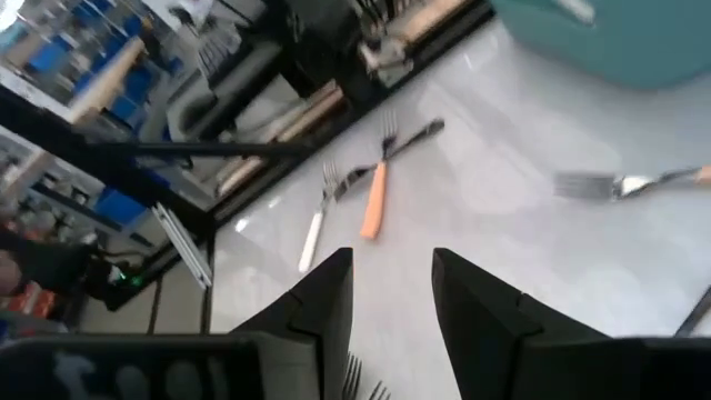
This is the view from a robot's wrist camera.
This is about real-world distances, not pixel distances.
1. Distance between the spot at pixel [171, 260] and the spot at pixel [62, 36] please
194.6 inches.
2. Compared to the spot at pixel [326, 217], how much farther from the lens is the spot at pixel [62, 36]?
139.4 inches.
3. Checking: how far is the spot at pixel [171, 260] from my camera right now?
26.4 inches.
